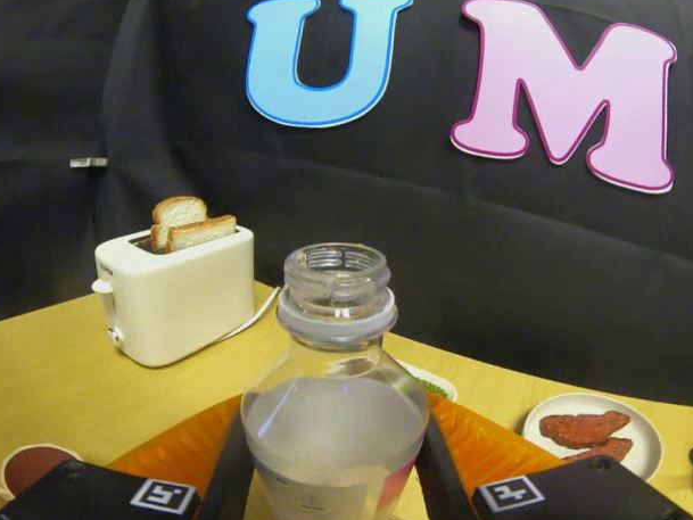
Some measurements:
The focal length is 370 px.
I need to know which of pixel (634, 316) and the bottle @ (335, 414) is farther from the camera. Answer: pixel (634, 316)
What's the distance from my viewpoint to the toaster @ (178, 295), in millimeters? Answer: 406 millimeters
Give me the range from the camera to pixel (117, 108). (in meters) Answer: 0.820 meters
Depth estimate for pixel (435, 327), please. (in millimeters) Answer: 581 millimeters
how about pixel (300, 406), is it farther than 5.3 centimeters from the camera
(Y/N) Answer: Y
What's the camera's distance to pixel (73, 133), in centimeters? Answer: 77.7 centimeters
